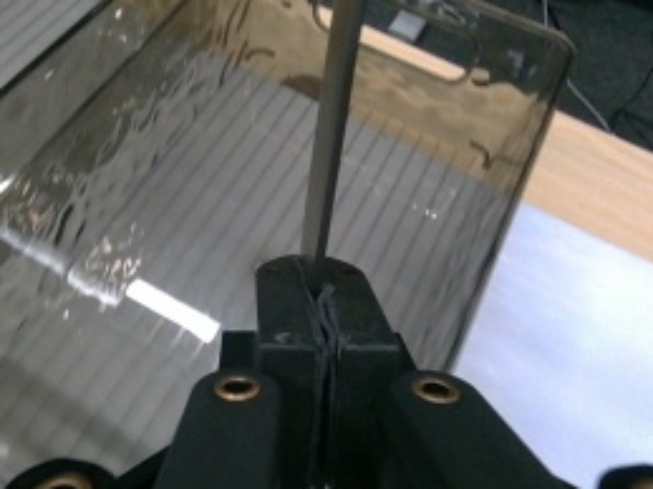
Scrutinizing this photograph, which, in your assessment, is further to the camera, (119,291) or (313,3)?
(313,3)

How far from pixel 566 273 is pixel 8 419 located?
0.262 metres

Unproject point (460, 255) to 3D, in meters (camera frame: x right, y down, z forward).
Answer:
(0.059, 0.005, 0.259)

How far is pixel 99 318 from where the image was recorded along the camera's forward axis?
228 mm

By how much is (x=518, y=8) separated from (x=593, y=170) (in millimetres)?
1317

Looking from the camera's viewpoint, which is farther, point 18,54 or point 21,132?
point 18,54

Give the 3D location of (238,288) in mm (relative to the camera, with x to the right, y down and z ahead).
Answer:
(-41, 20, 248)

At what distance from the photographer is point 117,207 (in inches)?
9.90

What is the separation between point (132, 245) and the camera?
0.247 m

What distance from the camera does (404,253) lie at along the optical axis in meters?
0.274

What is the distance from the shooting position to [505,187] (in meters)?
0.224

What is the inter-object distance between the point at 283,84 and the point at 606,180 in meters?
0.193

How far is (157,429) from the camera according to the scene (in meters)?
0.212

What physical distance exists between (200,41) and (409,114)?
4.65 inches

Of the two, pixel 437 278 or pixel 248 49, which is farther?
pixel 248 49

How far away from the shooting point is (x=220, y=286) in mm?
247

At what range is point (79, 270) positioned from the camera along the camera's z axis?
0.235 meters
